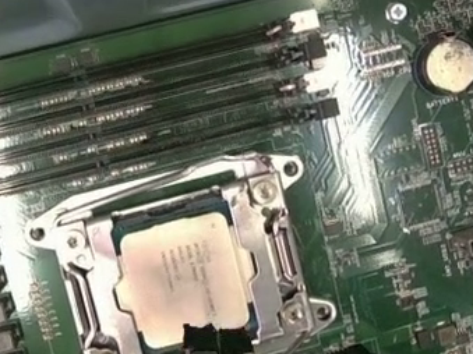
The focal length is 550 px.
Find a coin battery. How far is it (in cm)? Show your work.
Pixel: (447, 60)
Opposite edges: (445, 32), (445, 95)
Size in the image = 95 − 32 = 63 px
Physical size ≈ 2.3 cm
Depth = focal length × physical size / size in the image = 550 × 2.3 / 63 = 20.1 cm
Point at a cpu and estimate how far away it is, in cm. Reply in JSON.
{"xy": [177, 273], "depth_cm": 19.6}
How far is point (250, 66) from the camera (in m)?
0.200
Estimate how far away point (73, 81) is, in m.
0.198
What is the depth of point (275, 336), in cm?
20.2
